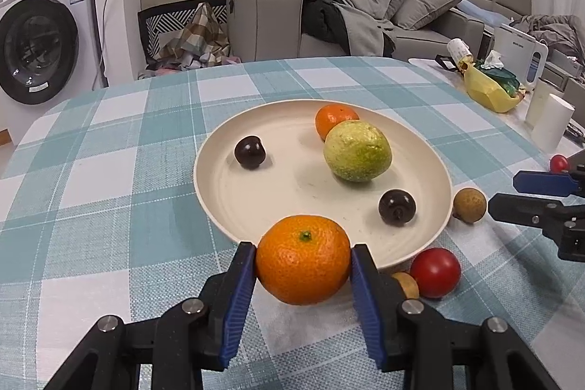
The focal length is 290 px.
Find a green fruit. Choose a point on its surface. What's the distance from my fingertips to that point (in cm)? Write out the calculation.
Where the fingertips would meet: at (302, 251), depth ≈ 13.1 cm
Green fruit: at (356, 150), depth ≈ 22.7 cm
Forward = object depth − fingertip depth = 22.7 − 13.1 = 9.6 cm
Right of the fingertips ≈ 4.3 cm
Down from the fingertips ≈ -5.5 cm
Distance = √(forward² + right² + down²) = √(9.6² + 4.3² + (-5.5)²) = 11.9 cm
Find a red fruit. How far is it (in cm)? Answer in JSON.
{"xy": [435, 270], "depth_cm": 16.5}
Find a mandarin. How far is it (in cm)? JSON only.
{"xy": [304, 253], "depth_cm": 11.7}
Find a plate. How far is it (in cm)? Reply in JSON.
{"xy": [243, 201], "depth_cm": 23.2}
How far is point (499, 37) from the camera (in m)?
0.761
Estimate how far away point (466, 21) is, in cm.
139.3
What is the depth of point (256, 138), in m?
0.262
